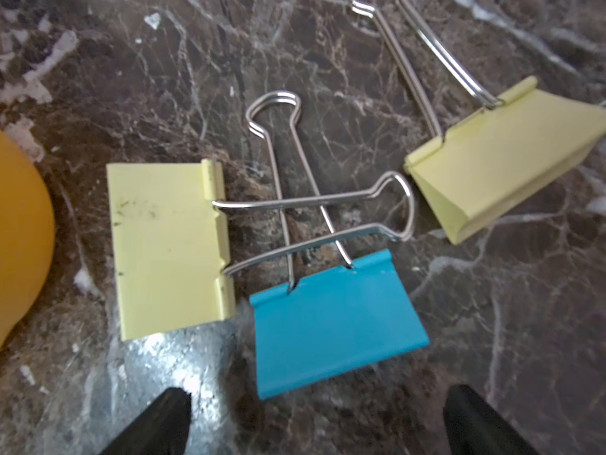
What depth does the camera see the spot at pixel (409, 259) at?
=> 0.112 metres
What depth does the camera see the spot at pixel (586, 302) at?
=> 0.105 metres
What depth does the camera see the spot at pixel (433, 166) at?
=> 0.104 metres
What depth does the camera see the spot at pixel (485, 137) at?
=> 0.103 metres
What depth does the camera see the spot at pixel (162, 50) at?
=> 0.127 metres
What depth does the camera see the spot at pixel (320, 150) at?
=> 0.118 metres
